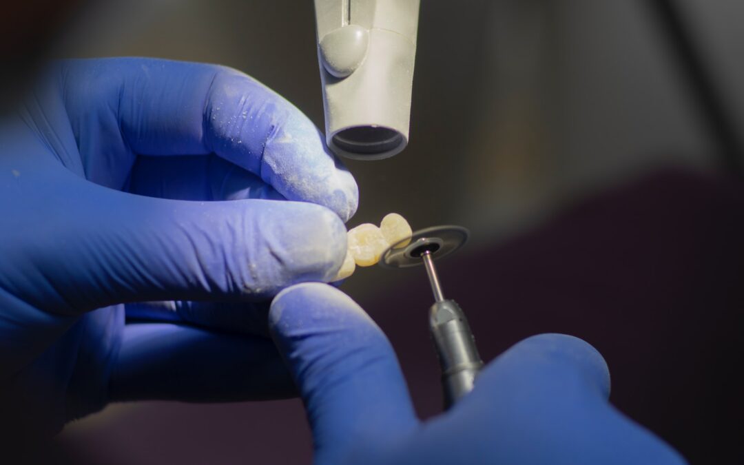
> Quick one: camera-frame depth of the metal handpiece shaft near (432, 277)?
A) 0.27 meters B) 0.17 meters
B)
